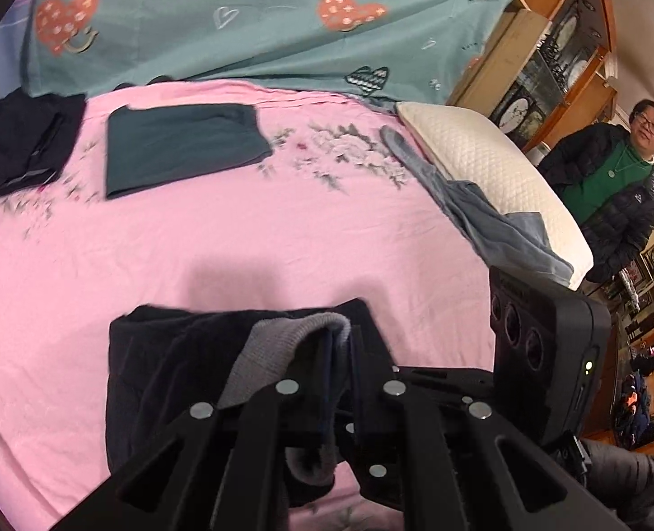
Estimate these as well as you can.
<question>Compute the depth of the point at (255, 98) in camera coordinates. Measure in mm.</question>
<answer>483 mm</answer>
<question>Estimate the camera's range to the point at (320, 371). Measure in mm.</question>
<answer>87 mm</answer>
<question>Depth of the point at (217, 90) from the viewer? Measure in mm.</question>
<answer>434 mm</answer>
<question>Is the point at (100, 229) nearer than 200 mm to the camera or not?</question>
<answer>No</answer>
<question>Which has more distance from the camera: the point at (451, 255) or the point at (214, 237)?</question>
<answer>The point at (451, 255)</answer>
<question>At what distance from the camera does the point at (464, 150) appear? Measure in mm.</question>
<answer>620 mm</answer>
